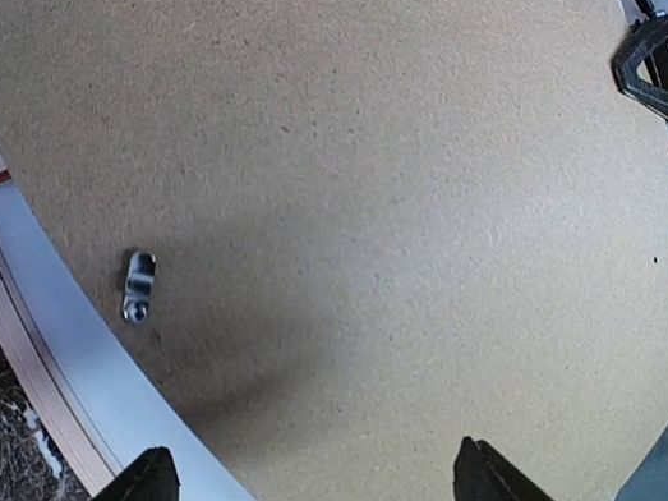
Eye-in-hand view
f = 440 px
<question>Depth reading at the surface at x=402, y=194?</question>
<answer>5.7 in.</answer>
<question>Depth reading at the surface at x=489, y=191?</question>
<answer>6.2 in.</answer>
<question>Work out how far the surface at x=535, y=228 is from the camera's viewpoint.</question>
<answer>6.6 in.</answer>
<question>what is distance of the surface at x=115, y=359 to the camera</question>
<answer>8.0 in.</answer>
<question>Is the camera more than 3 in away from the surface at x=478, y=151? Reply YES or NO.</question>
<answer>YES.</answer>
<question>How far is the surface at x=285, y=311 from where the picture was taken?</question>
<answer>5.3 in.</answer>
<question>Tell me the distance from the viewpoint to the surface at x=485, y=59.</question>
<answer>6.1 in.</answer>
